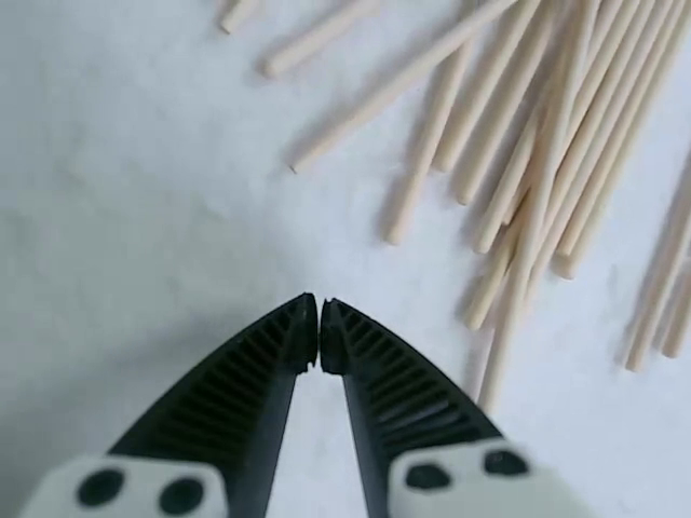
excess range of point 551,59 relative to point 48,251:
0.041 meters
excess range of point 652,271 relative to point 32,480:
0.065 meters
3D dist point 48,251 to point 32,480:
0.060 meters
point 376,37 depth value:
0.153 meters
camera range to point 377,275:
0.156 meters
